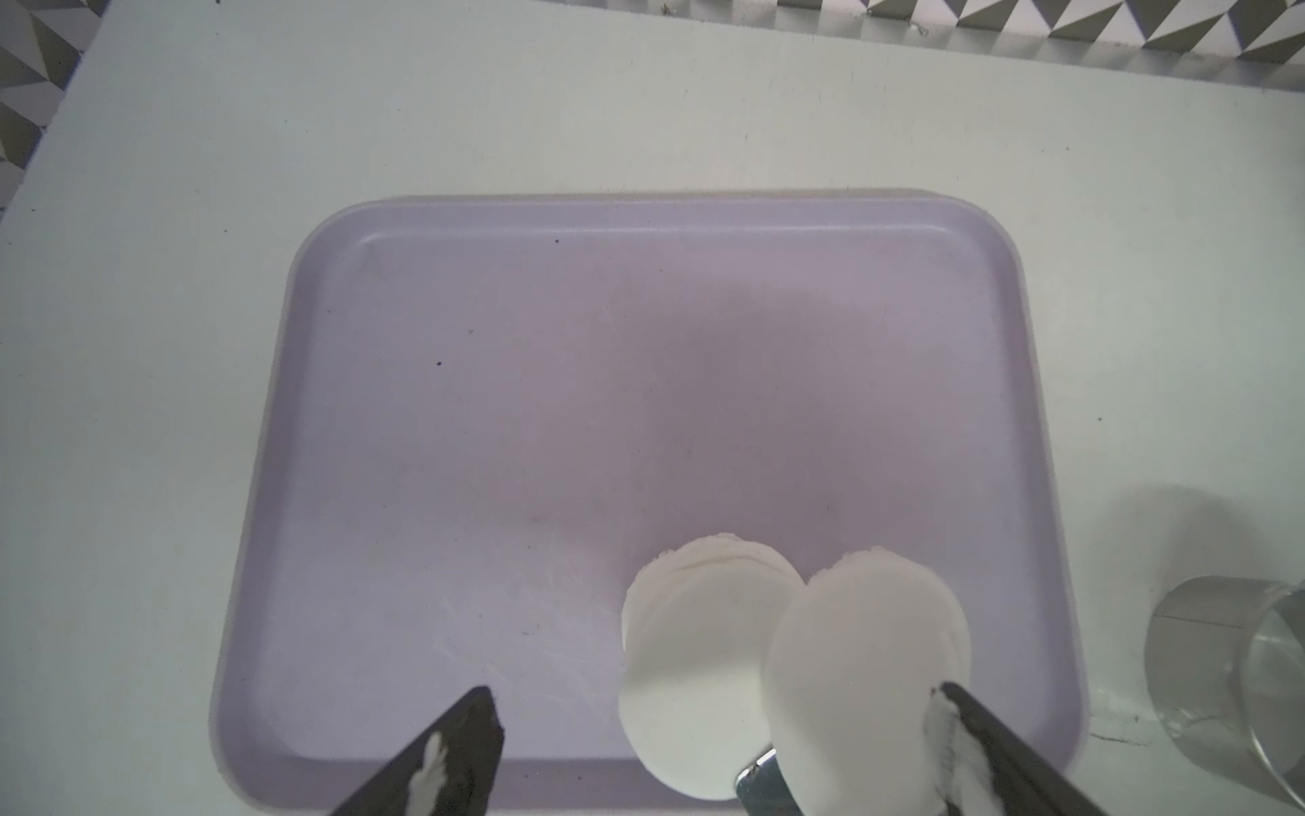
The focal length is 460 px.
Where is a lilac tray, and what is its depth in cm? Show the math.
Position in the image: (495, 354)
Edges: (248, 508), (1053, 495)
Span in the image = √((1053 − 248)² + (508 − 495)²) = 805 px
Actual span ≈ 33.8 cm
Depth = focal length × actual span / span in the image = 460 × 33.8 / 805 = 19.3 cm
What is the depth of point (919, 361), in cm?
20.8
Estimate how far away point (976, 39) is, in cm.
25.8
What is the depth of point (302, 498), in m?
0.197
